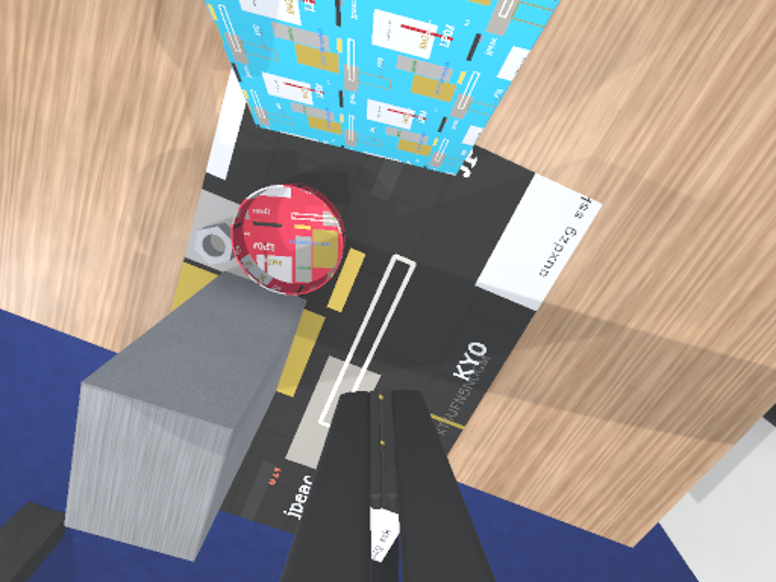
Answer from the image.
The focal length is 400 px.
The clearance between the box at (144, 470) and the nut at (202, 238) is 0.9 centimeters.
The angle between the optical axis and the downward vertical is 21 degrees.
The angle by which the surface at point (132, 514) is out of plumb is 90 degrees.
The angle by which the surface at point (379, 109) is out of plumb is 31 degrees.
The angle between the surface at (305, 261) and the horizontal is 0 degrees.
